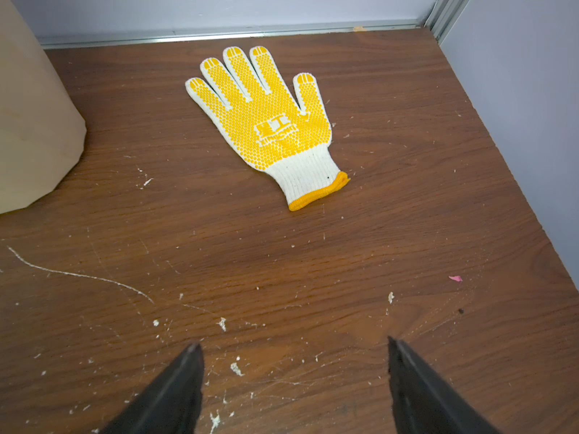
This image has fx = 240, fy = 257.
the yellow-dotted glove at (276, 133) left or right of hand = left
the yellow-dotted glove at (276, 133) vert. offset from the gripper axis, wrist cam (centimetres) = up by 4
the yellow-dotted glove at (276, 133) ahead of fingertips along the approach axis (centimetres) = 24
